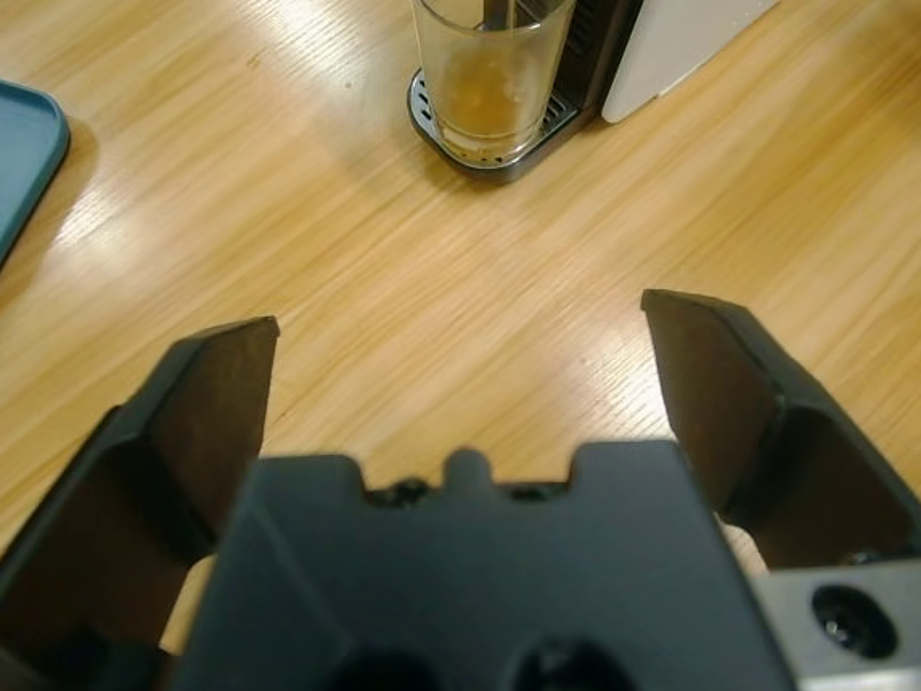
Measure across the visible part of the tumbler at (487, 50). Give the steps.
True size ≈ 6.3 cm
Edge pixels: (420, 50), (561, 50)
Apparent size = 561 - 420 = 141 px
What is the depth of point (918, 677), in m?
0.042
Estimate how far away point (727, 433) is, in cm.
8.6
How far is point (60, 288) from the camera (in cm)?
27.7
